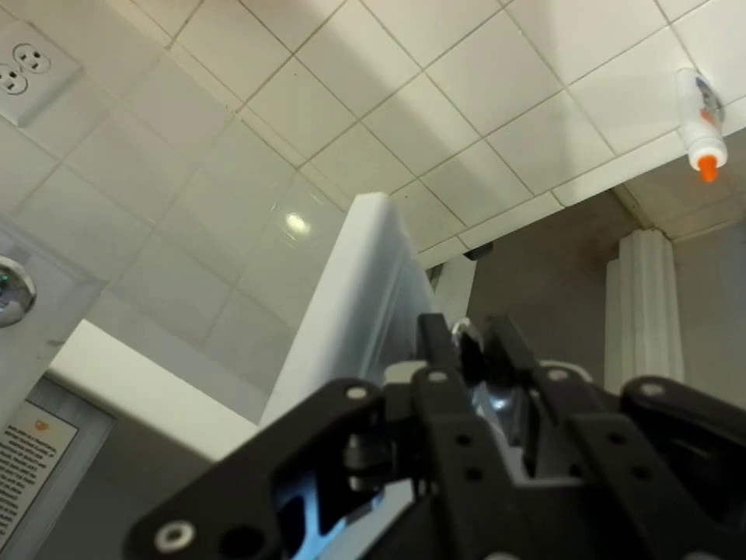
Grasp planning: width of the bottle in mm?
37
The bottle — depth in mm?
529
